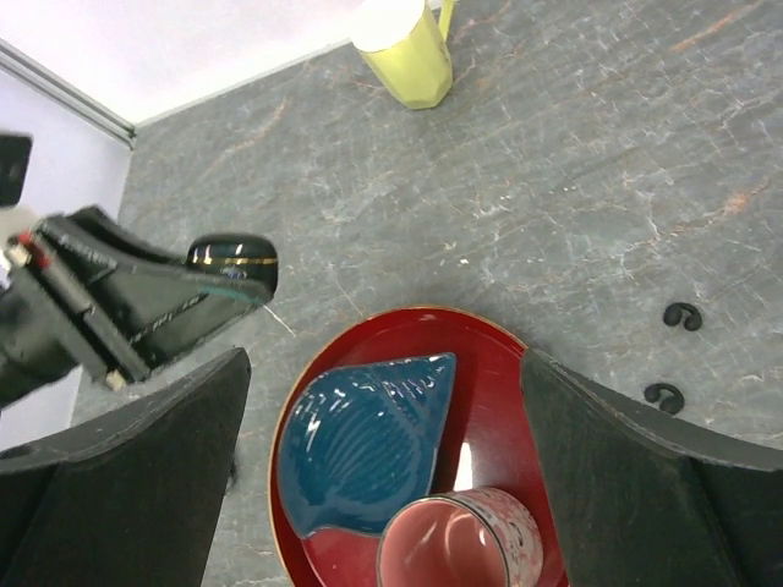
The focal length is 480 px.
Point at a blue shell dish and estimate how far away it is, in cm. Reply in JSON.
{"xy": [362, 431], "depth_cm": 44.3}
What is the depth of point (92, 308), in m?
0.25
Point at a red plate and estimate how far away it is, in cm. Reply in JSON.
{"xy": [487, 422], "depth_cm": 41.8}
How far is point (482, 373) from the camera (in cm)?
43.2
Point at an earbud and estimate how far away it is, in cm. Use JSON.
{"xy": [673, 317], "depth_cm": 37.3}
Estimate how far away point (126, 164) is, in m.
0.85
